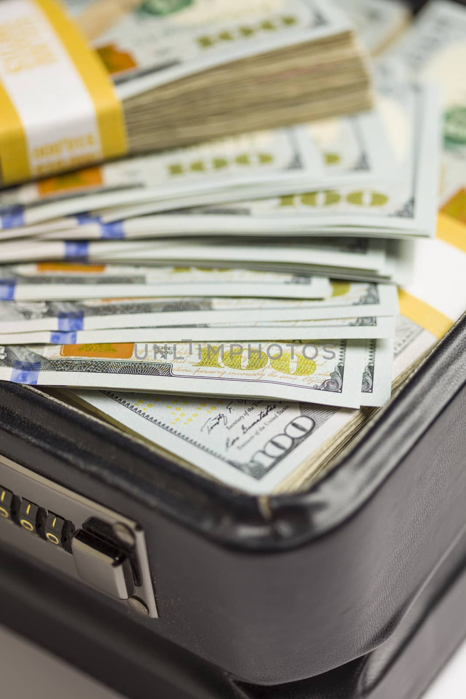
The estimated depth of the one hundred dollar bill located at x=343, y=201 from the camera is 27.3cm.
